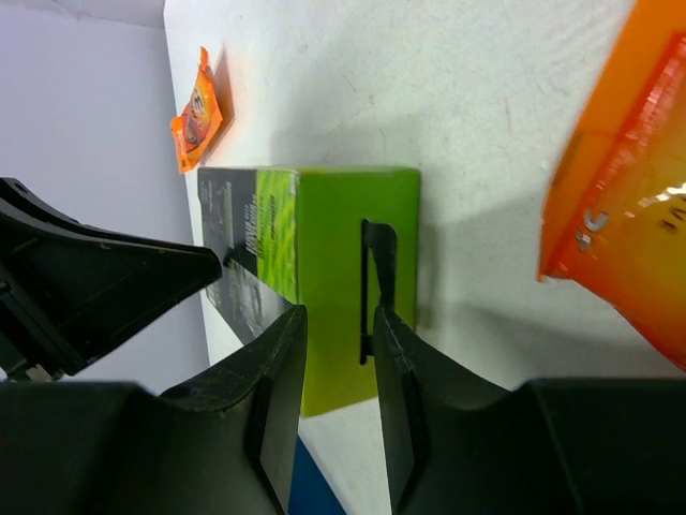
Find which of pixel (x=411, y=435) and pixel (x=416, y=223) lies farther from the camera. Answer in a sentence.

Seen from the camera, of pixel (x=411, y=435) and pixel (x=416, y=223) the further one is pixel (x=416, y=223).

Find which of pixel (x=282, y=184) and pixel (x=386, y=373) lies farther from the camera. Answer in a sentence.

Seen from the camera, of pixel (x=282, y=184) and pixel (x=386, y=373) the further one is pixel (x=282, y=184).

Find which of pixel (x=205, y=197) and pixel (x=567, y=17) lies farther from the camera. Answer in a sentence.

Seen from the camera, of pixel (x=205, y=197) and pixel (x=567, y=17) the further one is pixel (x=205, y=197).

